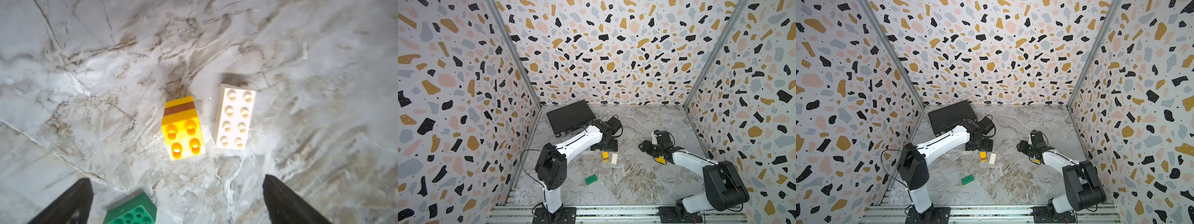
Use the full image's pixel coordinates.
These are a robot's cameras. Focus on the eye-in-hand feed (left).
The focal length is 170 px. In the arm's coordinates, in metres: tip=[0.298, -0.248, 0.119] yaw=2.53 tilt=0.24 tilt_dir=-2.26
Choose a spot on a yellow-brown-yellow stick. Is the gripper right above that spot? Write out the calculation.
Yellow-brown-yellow stick: pixel (184, 127)
Going straight down, the gripper lands at: (176, 136)
Error right in the picture ≈ 0.007 m
Error up in the picture ≈ 0.007 m
Picture right, in the arm's axes = (cos(yaw), sin(yaw)) = (cos(2.53), sin(2.53)) = (-0.819, 0.574)
Picture up, in the arm's axes = (-sin(yaw), cos(yaw)) = (-0.574, -0.819)
Move = error right × picture right + error up × picture up = 0.007 × (-0.819, 0.574) + 0.007 × (-0.574, -0.819) = (-0.010, -0.002) m
New position = tip + move = (0.298, -0.248) + (-0.010, -0.002) = (0.288, -0.250) m
Distance to move = √((-0.010)² + (-0.002)²) = 0.010 m
Lined up (within 0.02 m)? 0.010 < 0.02, so yes
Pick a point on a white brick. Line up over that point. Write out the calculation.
White brick: pixel (235, 116)
Going straight down, the gripper lands at: (176, 136)
Error right in the picture ≈ 0.063 m
Error up in the picture ≈ 0.001 m
Picture right, in the arm's axes = (cos(yaw), sin(yaw)) = (cos(2.53), sin(2.53)) = (-0.819, 0.574)
Picture up, in the arm's axes = (-sin(yaw), cos(yaw)) = (-0.574, -0.819)
Move = error right × picture right + error up × picture up = 0.063 × (-0.819, 0.574) + 0.001 × (-0.574, -0.819) = (-0.052, 0.035) m
New position = tip + move = (0.298, -0.248) + (-0.052, 0.035) = (0.246, -0.213) m
Distance to move = √((-0.052)² + 0.035²) = 0.063 m
Lined up to begin with (within 0.02 m)? 0.063 ≥ 0.02, so no
